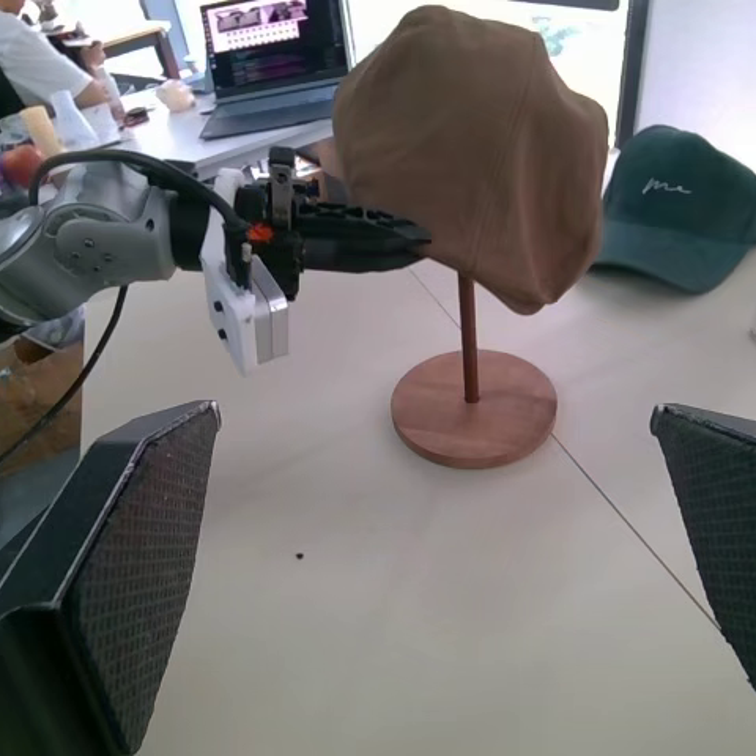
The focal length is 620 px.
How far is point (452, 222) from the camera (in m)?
0.384
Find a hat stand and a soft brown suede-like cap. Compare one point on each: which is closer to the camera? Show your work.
Hat stand: at (473, 410), depth ≈ 52.4 cm
Soft brown suede-like cap: at (462, 134), depth ≈ 36.4 cm
Comparison: 36.4 < 52.4
Closer to the camera: soft brown suede-like cap
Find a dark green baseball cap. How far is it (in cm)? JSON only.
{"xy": [668, 197], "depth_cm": 68.2}
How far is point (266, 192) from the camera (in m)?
0.328
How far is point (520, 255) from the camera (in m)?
0.387
